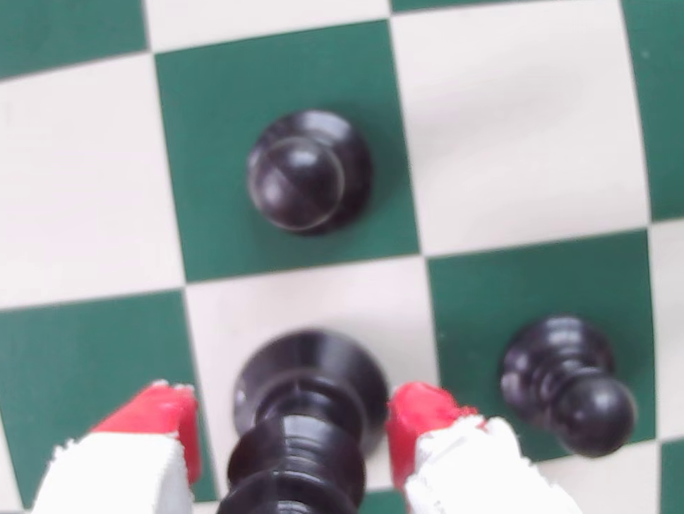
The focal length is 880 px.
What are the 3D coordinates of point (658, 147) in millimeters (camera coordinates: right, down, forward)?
(52, -18, 134)

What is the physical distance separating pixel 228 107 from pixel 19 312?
0.164 feet

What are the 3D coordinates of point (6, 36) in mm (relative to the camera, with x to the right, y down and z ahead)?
(-56, -37, 134)

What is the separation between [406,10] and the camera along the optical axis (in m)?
0.133

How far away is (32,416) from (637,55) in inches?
4.71

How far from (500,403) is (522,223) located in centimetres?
3.0

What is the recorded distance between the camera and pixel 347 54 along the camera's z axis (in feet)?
0.439

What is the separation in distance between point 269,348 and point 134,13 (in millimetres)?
58

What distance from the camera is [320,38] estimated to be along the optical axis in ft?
0.438

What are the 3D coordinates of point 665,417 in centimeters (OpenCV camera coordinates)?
(5.6, 2.8, 14.0)

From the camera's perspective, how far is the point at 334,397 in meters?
0.120

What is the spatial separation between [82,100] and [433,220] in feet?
0.197

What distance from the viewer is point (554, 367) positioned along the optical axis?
127 mm

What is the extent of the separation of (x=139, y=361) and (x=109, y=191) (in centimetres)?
2.8

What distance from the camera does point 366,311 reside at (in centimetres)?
13.9

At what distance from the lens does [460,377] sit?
0.459 ft

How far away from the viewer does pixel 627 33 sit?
0.132 metres

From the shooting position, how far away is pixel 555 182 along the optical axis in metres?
0.135
